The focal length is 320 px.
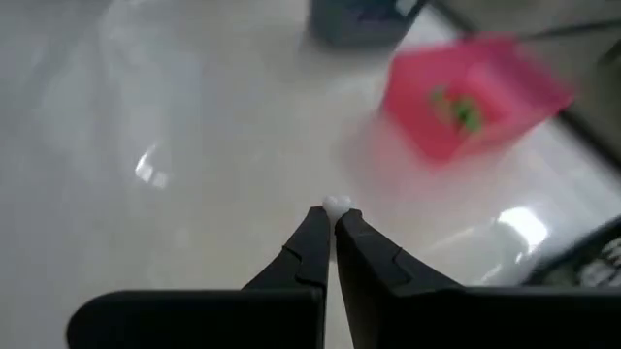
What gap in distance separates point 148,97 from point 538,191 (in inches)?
17.37

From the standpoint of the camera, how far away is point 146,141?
307 mm

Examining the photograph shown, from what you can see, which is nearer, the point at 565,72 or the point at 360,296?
the point at 360,296

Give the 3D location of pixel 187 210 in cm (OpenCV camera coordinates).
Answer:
(-10.5, 3.1, 27.4)

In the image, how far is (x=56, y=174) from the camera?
272mm

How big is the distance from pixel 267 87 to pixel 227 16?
153mm

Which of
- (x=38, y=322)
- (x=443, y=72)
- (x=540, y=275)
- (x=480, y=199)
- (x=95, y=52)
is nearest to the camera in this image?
(x=38, y=322)

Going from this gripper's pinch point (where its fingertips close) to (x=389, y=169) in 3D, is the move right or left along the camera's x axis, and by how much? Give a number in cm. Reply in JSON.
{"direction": "right", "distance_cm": 7.5}

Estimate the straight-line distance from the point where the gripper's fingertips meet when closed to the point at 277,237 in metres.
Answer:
0.17

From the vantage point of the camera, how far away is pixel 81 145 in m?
0.29

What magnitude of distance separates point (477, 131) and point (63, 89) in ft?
1.36

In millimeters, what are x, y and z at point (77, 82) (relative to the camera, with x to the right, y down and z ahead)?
(-247, -98, 334)

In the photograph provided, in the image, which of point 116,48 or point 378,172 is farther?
point 116,48

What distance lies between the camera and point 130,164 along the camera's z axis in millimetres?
289

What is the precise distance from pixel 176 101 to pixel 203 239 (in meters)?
0.17

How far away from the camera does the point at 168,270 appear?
0.799 ft

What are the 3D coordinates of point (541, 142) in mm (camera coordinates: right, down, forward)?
(297, -42, 399)

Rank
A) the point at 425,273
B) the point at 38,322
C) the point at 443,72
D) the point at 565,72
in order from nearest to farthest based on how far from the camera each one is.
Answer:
1. the point at 425,273
2. the point at 38,322
3. the point at 443,72
4. the point at 565,72

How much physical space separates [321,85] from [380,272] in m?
0.35

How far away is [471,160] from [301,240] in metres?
0.34

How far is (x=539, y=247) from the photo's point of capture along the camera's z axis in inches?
12.20

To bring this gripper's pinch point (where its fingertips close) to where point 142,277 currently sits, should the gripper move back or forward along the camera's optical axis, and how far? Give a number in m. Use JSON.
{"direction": "forward", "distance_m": 0.129}

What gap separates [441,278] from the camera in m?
0.06

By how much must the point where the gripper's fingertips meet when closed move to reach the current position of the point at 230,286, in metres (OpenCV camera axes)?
(-0.071, 0.068, 0.135)

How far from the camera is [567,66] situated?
2.18m

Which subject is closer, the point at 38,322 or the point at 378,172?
the point at 38,322

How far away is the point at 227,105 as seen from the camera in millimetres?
350
